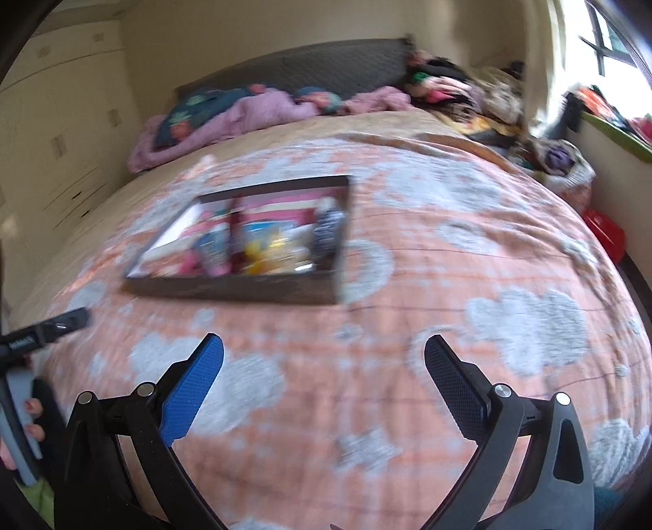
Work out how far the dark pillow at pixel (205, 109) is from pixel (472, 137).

164.9 centimeters

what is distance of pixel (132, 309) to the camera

26.1 centimeters

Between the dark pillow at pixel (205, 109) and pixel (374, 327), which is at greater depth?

the dark pillow at pixel (205, 109)

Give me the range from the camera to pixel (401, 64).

139.3 centimeters

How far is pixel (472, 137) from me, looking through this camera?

116.5 centimeters

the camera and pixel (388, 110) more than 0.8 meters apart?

yes

